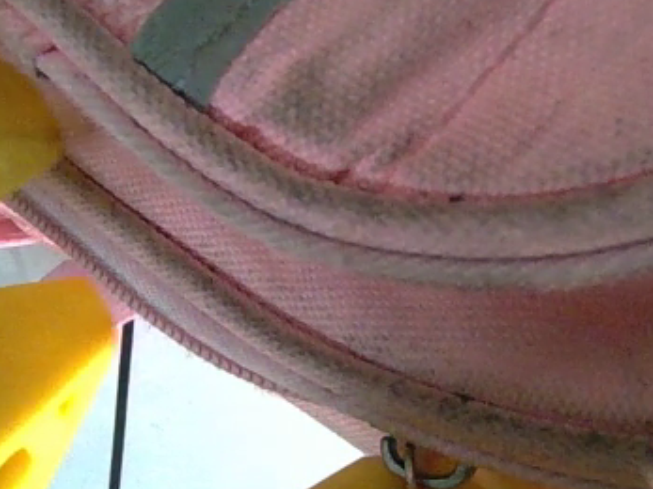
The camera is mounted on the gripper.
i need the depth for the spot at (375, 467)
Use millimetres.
~88 millimeters
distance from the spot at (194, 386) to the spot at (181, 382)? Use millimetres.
~5 millimeters
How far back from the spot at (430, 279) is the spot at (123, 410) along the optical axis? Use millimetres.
~136 millimeters
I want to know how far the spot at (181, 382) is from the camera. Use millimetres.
~199 millimeters
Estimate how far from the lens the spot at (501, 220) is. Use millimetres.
~69 millimeters
